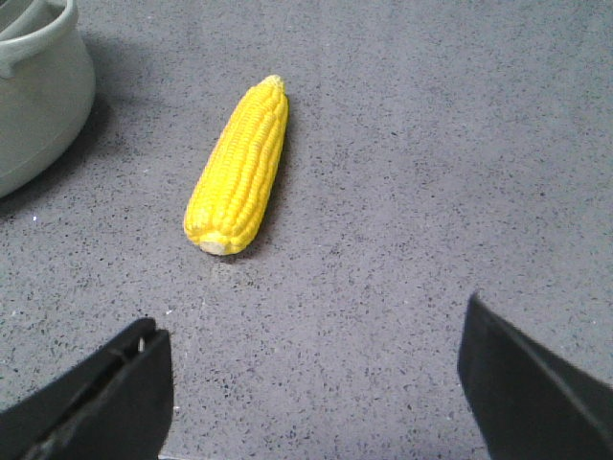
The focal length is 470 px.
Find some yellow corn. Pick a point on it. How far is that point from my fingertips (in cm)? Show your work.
Where the fingertips would meet: at (315, 348), depth ≈ 11.7 cm
Yellow corn: at (226, 206), depth ≈ 30.9 cm
Forward = object depth - fingertip depth = 30.9 - 11.7 = 19.2 cm
Right of the fingertips ≈ -5.3 cm
Down from the fingertips ≈ -4.0 cm
Distance = √(forward² + right² + down²) = √(19.2² + (-5.3)² + (-4.0)²) = 20.3 cm
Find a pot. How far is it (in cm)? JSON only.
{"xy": [48, 80], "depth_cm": 34.2}
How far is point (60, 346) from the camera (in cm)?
30.0
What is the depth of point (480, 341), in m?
0.103
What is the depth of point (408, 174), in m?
0.382
